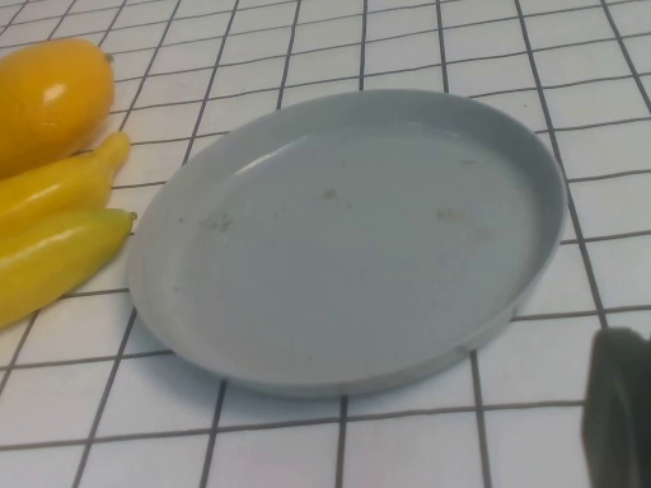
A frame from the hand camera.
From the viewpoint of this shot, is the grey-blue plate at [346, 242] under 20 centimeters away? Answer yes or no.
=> No
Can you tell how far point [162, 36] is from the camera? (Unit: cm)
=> 56.3
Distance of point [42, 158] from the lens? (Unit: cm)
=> 42.1
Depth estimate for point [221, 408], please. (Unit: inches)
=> 11.9
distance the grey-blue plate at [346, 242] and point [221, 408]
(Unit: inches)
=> 3.8
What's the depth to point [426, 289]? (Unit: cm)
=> 32.2
